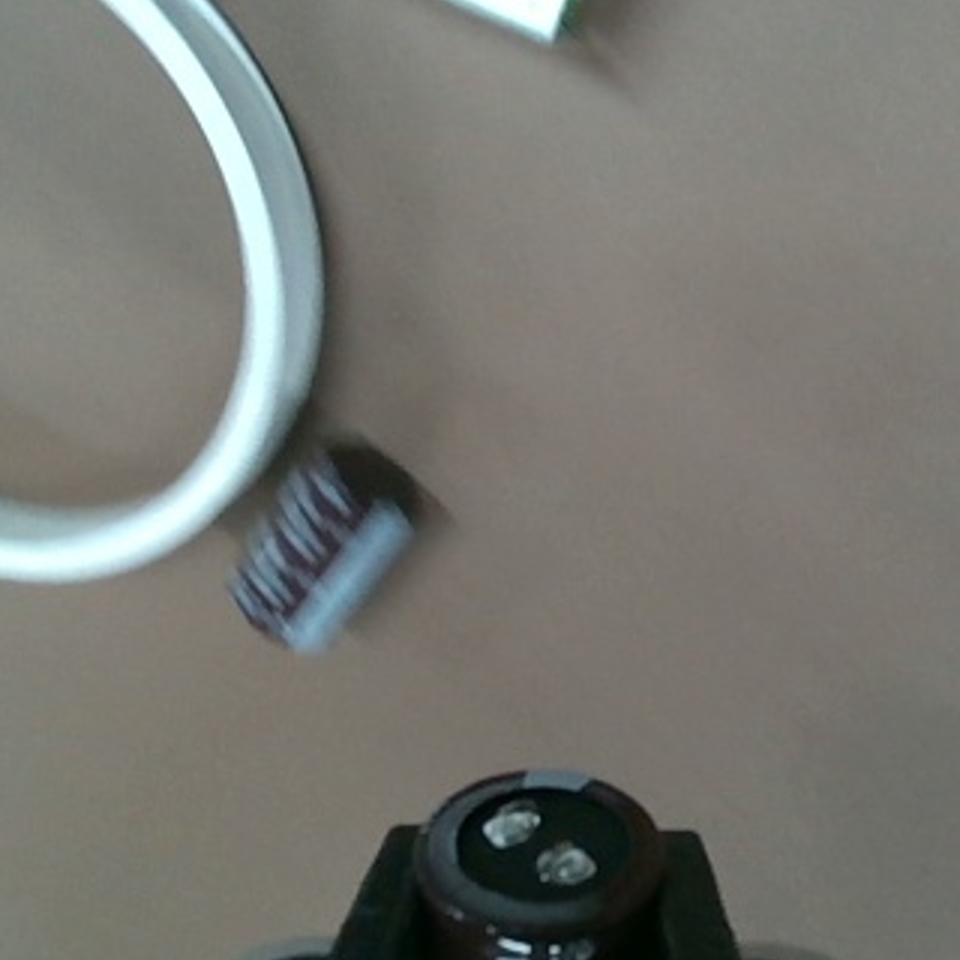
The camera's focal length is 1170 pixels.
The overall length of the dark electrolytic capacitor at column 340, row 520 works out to 2 inches.
